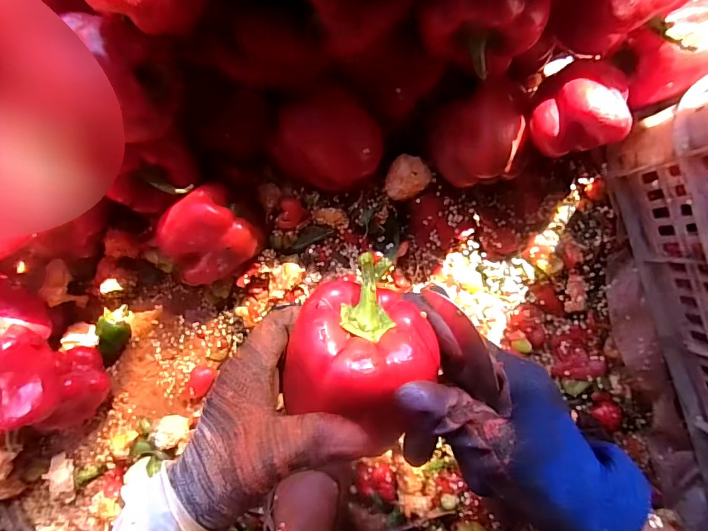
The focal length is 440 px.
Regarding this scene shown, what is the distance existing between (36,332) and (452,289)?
0.425 meters

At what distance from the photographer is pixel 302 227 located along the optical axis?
0.455 metres

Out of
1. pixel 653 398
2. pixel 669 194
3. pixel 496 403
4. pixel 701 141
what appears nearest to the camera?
pixel 496 403

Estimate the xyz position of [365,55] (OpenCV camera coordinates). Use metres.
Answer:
(0.009, -0.177, 0.375)

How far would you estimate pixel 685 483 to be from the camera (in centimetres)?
44.8

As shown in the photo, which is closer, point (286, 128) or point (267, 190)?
point (286, 128)

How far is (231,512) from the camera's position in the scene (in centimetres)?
22.2

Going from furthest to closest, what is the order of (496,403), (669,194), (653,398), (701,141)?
(653,398)
(669,194)
(701,141)
(496,403)

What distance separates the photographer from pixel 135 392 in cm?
50.0

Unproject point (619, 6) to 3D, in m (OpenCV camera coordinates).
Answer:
(0.186, -0.182, 0.322)

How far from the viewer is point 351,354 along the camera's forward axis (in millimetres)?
231

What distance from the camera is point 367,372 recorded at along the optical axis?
0.743ft

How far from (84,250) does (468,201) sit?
16.01 inches

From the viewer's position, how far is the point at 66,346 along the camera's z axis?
1.533 feet

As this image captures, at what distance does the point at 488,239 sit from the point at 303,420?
0.285m

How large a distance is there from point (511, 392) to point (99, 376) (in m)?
0.423

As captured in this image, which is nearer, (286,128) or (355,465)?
(286,128)

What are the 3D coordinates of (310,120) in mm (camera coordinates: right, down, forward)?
(-40, -130, 395)

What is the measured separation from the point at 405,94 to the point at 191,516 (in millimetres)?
356

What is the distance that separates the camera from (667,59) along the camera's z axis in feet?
1.188

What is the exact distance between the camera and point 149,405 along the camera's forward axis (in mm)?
499

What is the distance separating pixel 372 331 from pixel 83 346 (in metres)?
0.385
